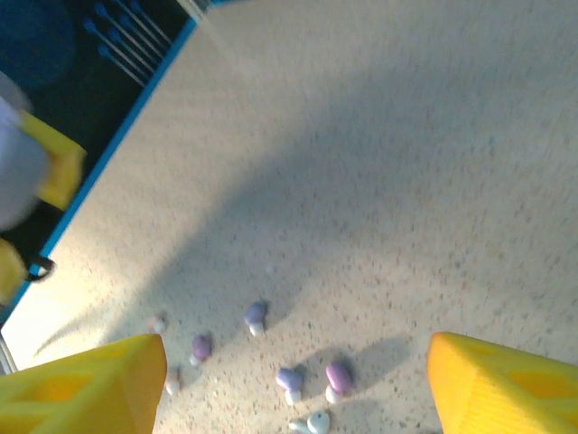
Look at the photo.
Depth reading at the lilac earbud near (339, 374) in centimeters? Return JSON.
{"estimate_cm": 25.1}
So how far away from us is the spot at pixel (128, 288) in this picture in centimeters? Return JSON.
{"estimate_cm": 44.5}
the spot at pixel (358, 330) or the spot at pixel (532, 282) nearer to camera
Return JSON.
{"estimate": "spot at pixel (532, 282)"}
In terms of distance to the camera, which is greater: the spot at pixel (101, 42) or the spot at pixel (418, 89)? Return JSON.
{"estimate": "spot at pixel (101, 42)"}
